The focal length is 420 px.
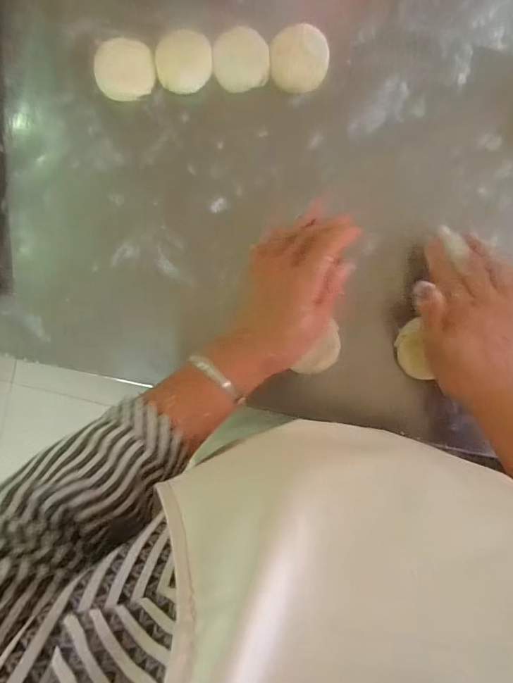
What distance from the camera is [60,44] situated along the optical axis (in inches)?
17.48

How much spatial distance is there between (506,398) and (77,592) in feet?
1.064

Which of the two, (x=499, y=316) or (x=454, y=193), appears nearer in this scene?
(x=499, y=316)

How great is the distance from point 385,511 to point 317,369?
207 mm

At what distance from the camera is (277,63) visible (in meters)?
0.414

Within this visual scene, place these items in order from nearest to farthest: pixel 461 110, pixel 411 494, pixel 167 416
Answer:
1. pixel 411 494
2. pixel 167 416
3. pixel 461 110

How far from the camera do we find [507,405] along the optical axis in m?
0.336

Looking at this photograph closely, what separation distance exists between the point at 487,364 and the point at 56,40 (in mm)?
535

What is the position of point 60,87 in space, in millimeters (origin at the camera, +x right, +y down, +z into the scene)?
(-207, -268, 444)

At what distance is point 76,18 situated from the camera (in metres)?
0.444

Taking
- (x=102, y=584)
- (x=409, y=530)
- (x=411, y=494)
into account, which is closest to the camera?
(x=102, y=584)

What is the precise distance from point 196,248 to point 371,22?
0.287 m

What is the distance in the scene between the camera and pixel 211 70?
0.422 metres

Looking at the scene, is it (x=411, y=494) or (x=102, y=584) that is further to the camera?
(x=411, y=494)

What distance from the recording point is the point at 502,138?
424 millimetres

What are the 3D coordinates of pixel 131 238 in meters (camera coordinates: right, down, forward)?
(-0.130, -0.107, 0.436)

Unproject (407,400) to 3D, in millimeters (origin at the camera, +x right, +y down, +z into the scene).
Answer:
(159, 62, 443)

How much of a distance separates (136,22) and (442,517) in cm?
52.2

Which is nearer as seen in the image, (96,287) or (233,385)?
(233,385)

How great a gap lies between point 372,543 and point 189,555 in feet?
0.289

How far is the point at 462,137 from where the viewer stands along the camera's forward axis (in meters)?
0.429

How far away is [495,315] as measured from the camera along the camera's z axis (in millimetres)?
360

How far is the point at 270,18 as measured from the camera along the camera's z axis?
415 mm
